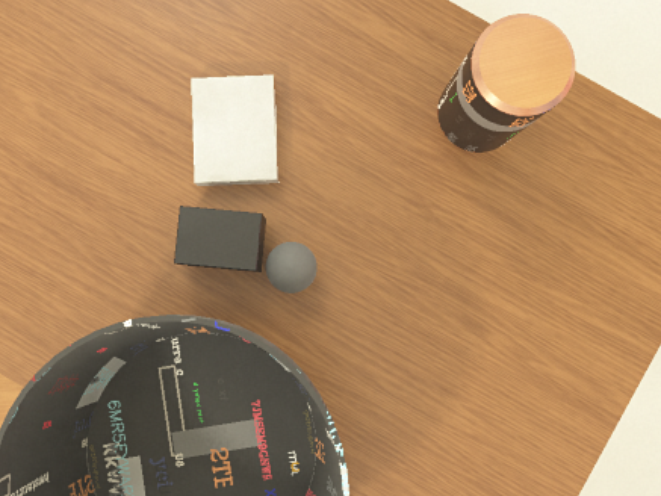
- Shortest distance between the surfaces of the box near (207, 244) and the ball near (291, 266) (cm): 0.5 cm
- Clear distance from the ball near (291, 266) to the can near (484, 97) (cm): 14.3 cm
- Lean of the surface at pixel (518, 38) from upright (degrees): 90 deg
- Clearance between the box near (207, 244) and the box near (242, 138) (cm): 2.2 cm
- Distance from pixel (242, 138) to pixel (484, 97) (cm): 19.2 cm
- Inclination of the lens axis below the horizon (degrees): 86 deg
